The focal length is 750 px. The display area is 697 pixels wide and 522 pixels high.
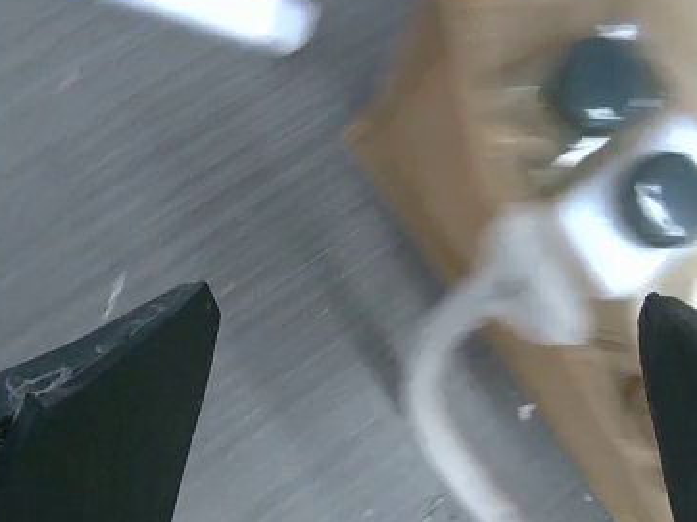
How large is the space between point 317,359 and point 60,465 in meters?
0.34

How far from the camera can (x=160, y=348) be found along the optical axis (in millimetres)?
127

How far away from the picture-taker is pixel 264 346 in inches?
16.93

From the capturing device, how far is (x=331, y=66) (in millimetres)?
437

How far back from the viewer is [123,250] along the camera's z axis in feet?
1.41

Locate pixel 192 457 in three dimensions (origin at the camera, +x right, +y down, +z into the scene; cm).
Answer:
(-8.3, 10.6, 42.6)

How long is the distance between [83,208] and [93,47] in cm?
9.1

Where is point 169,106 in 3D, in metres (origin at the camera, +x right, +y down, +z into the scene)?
(-0.100, -0.088, 0.434)

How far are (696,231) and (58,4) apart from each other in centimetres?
36.2

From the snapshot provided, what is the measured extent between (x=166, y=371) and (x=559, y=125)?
190mm

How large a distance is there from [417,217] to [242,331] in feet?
0.38

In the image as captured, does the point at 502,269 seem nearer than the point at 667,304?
No

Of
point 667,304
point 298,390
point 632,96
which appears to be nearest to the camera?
point 667,304

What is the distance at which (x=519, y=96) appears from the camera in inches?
10.66

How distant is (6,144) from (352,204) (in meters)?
0.19

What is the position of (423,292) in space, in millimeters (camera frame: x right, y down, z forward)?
(44, 18, 434)

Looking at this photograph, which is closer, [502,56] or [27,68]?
[502,56]

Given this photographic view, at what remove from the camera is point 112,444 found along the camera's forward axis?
0.11 m

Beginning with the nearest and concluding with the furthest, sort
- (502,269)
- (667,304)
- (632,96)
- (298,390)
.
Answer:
(667,304)
(502,269)
(632,96)
(298,390)

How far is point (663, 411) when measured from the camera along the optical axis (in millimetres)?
131

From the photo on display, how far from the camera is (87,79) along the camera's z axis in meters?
0.43

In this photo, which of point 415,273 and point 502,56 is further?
point 415,273

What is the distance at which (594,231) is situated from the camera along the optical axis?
0.891 feet
